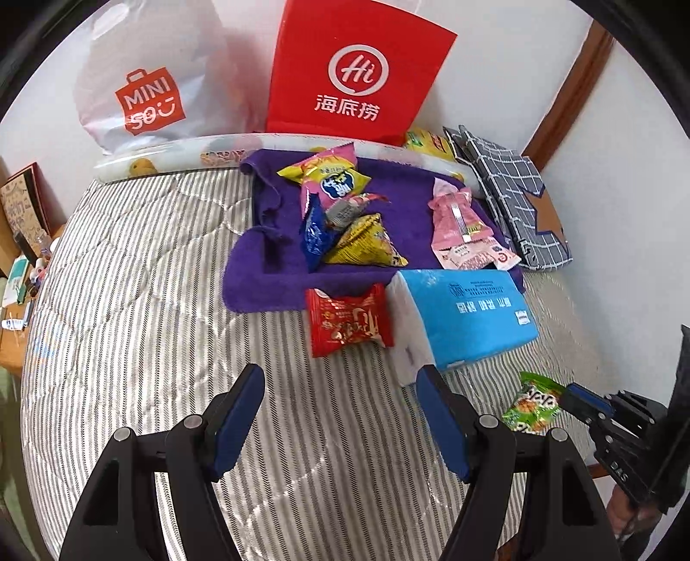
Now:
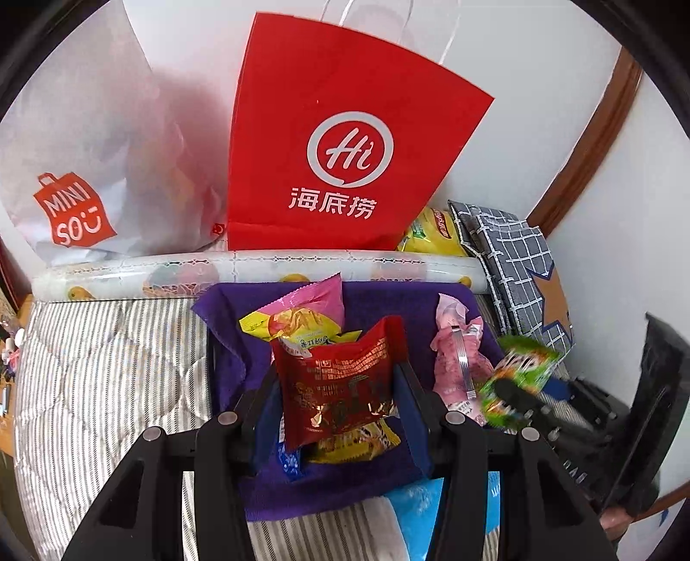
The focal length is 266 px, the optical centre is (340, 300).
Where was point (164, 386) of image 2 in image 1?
[210, 216]
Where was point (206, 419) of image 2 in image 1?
[242, 233]
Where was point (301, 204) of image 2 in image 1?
[324, 107]
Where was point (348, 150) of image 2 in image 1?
[356, 69]
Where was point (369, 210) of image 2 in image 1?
[374, 114]
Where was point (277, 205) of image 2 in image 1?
[307, 108]
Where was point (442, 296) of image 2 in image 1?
[438, 179]
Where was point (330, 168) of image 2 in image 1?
[345, 81]
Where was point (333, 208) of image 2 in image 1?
[347, 111]
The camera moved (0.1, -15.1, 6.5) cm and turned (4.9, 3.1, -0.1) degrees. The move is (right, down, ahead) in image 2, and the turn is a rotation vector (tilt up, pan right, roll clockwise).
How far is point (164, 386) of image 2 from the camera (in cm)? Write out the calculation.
In image 1: (210, 216)
Lens distortion: too large to triangulate
Depth by eye ≈ 19.6 cm
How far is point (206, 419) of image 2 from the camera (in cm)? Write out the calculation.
In image 1: (242, 233)
Lens distortion: too large to triangulate
Depth by eye ≈ 19.5 cm
